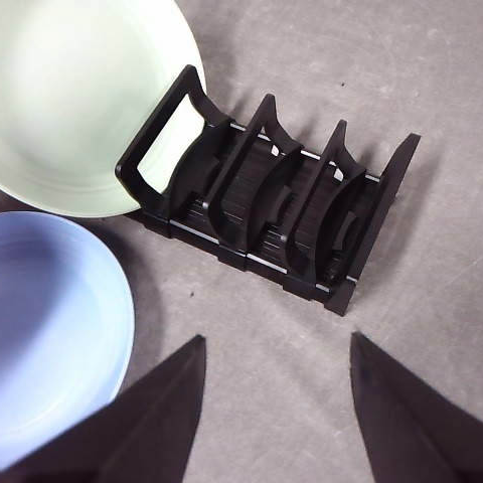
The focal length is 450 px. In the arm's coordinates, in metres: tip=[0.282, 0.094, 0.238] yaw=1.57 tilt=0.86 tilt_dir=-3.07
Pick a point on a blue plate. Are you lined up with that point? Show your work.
Blue plate: at (40, 307)
Going straight down, the gripper lands at: (298, 429)
Offset right in the picture ≈ -0.192 m
Offset up in the picture ≈ 0.083 m
Picture right, in the arm's axes = (cos(yaw), sin(yaw)) = (cos(1.57), sin(1.57)) = (0.001, 1.000)
Picture up, in the arm's axes = (-sin(yaw), cos(yaw)) = (-1.000, 0.001)
Move = offset right × picture right + offset up × picture up = -0.192 × (0.001, 1.000) + 0.083 × (-1.000, 0.001) = (-0.083, -0.192) m
Goal = tip + move = (0.282, 0.094) + (-0.083, -0.192) = (0.199, -0.098) m
Distance to move = √((-0.083)² + (-0.192)²) = 0.209 m
Lined up (within 0.02 m)? 0.209 ≥ 0.02, so no
